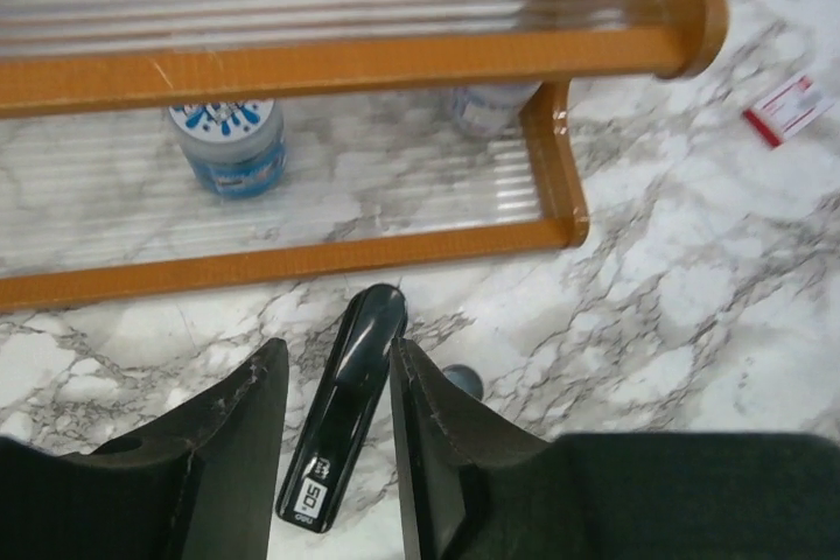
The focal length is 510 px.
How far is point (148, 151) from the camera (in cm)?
35.7
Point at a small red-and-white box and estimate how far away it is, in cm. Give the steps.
Pixel: (792, 105)
Endpoints: (775, 90), (803, 128)
Size in pixels = √((803 - 775)² + (128 - 90)²) = 47 px
True size ≈ 3.8 cm
Distance from the camera = focal length · true size / size in pixels = 510 · 3.8 / 47 = 41.2 cm
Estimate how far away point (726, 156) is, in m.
0.406
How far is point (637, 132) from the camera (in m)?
0.403
